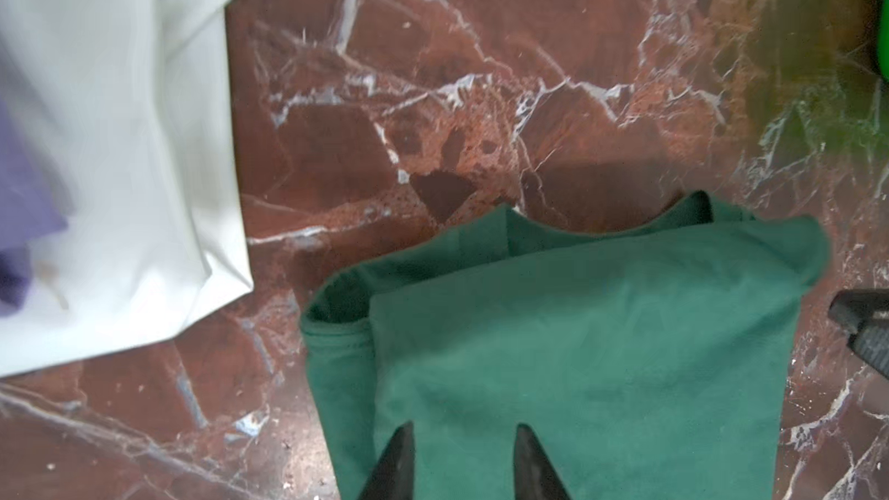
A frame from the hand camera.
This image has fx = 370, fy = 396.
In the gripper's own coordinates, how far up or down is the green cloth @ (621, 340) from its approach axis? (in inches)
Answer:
1.0 inches down
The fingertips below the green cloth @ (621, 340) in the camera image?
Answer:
yes
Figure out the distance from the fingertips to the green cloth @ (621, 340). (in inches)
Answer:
4.0 inches
